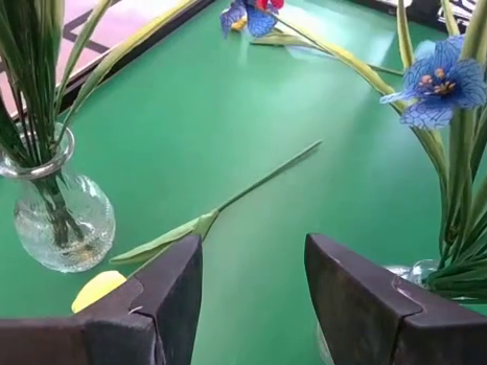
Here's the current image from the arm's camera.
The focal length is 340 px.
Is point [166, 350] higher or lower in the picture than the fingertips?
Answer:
In the picture, point [166, 350] appears lower than the fingertips.
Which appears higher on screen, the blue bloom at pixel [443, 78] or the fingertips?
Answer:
The blue bloom at pixel [443, 78] is higher in the 2D image.
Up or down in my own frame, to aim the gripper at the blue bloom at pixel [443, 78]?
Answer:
Move up.
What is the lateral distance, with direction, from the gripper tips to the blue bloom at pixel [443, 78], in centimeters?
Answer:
That's 6.5 centimeters right.
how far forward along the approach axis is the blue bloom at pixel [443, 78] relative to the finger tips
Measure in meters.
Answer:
About 0.024 meters.
